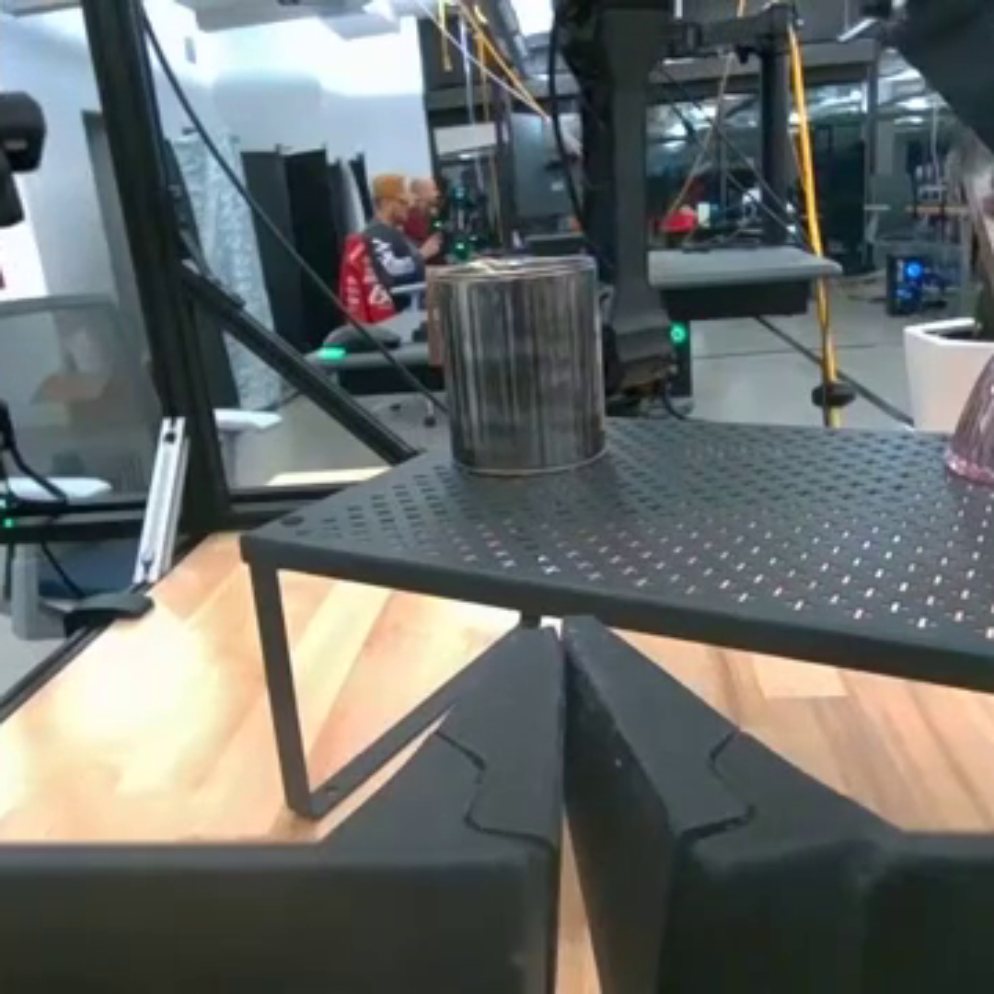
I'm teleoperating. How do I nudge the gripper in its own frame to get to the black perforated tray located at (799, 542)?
right 97 millimeters / down 62 millimeters / forward 181 millimeters

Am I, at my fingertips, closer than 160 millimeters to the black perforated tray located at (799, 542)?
nope

